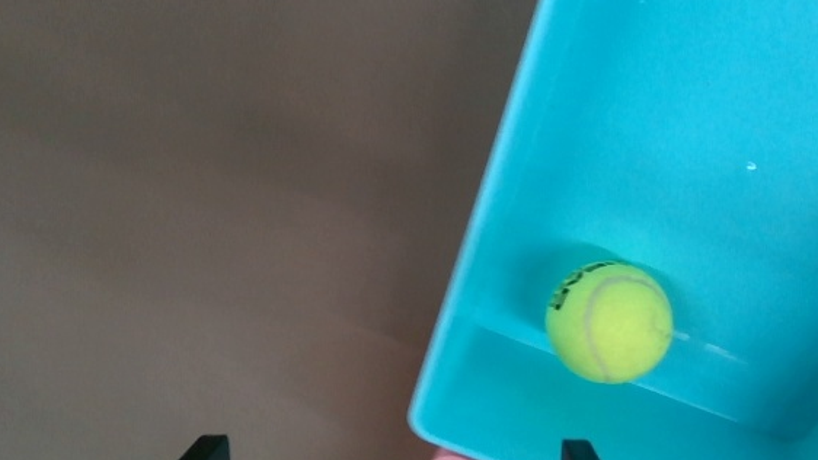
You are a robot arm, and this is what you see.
Query: Judging by the image, how wide do you think the tennis ball is in centimetres? Return JSON.
Result: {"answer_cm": 6.0}
Query: Could you estimate how far the tennis ball is from the camera in centimetres? Return JSON.
Result: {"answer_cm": 26.2}
Query: Say the depth of the blue bin. Give it in centimetres. Return JSON.
Result: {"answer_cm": 27.6}
